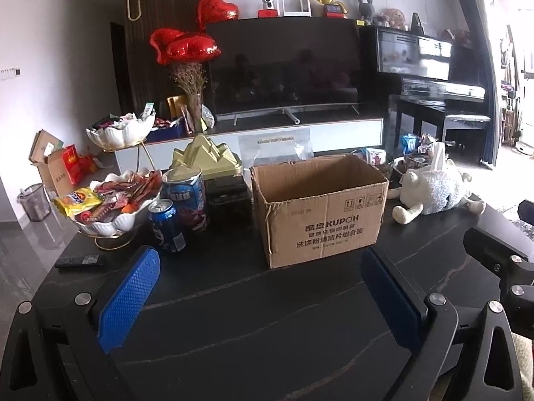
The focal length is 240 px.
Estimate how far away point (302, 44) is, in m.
1.604
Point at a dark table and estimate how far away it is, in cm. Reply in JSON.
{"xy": [247, 321], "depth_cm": 33.8}
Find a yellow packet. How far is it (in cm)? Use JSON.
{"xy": [79, 200], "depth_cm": 47.9}
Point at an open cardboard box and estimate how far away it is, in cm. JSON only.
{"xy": [320, 210], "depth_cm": 39.4}
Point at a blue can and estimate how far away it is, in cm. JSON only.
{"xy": [168, 226], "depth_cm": 46.1}
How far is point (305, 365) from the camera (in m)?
0.259
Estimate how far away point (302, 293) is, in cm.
38.1
